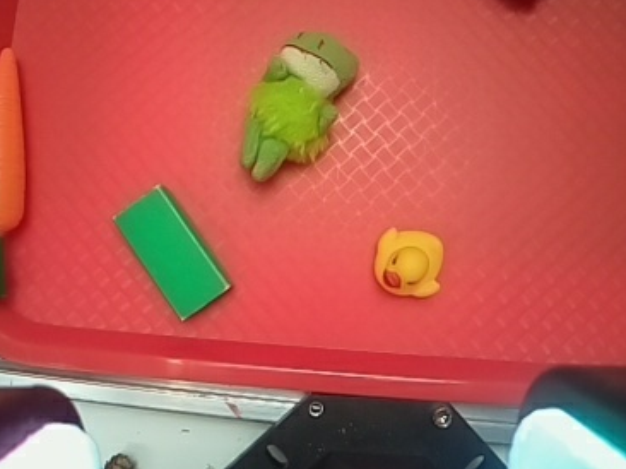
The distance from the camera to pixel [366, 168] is 28.6 cm.
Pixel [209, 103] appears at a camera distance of 28.8 cm.
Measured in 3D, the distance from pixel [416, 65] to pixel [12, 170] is 21.3 cm.
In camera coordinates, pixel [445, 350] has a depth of 28.1 cm.
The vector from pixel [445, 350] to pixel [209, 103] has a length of 17.2 cm.
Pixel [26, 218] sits 28.5 cm from the camera.
